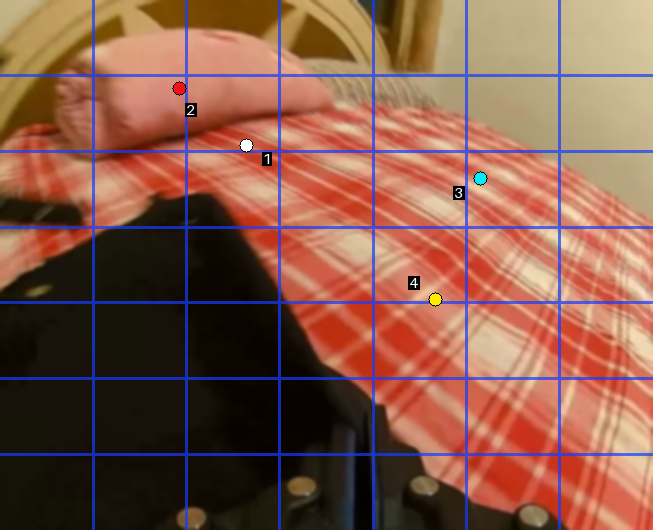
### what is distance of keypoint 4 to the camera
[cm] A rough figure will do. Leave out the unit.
31

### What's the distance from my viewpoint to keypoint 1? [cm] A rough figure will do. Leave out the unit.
56

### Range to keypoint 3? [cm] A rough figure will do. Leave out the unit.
60

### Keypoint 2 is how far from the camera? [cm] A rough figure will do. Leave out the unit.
48

